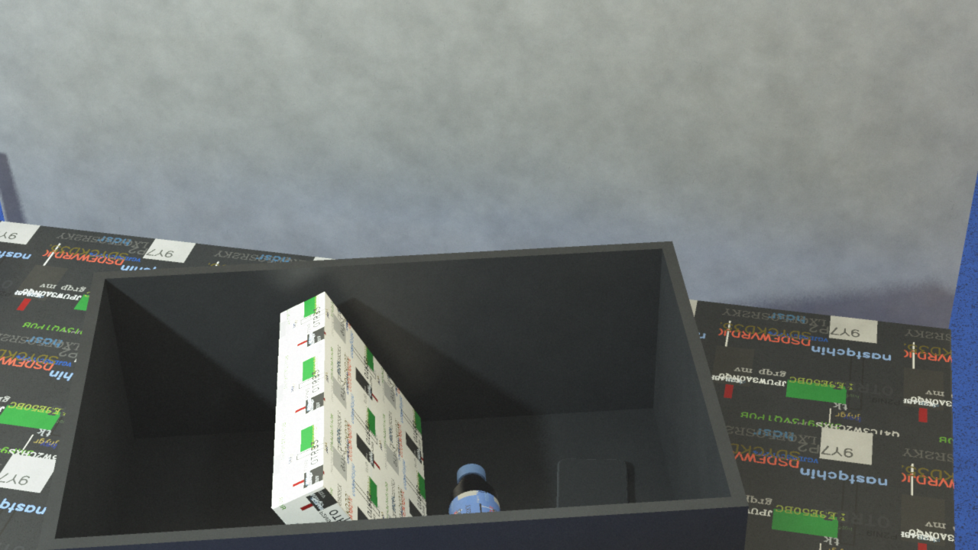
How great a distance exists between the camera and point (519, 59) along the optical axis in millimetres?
2019

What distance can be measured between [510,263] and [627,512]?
39.2 cm

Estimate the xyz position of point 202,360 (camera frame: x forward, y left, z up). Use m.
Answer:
(1.775, 0.305, -0.092)

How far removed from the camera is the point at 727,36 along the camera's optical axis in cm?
194.4

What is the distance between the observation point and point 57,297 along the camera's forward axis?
6.728 feet

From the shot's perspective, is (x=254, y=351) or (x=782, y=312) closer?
(x=254, y=351)

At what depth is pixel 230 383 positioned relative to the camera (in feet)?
5.891

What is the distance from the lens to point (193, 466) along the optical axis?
179.3 cm

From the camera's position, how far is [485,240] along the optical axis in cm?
218.7

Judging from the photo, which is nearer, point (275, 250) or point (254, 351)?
point (254, 351)

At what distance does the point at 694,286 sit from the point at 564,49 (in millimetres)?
371

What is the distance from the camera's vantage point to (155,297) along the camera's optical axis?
172.2 centimetres

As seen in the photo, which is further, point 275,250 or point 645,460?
point 275,250

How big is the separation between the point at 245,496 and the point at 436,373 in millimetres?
242

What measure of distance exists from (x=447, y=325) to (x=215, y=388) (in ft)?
0.859

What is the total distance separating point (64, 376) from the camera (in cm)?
192.4

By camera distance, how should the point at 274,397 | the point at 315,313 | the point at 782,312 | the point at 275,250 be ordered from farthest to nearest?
the point at 275,250, the point at 782,312, the point at 274,397, the point at 315,313

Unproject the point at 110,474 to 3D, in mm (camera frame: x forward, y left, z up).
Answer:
(1674, 381, -201)

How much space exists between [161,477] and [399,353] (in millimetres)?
286

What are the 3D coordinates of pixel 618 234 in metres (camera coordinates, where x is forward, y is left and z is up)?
(2.137, -0.166, 0.052)

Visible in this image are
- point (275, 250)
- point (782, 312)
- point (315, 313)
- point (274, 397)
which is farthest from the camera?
point (275, 250)

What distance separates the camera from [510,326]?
1778mm

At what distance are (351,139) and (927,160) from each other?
0.717m
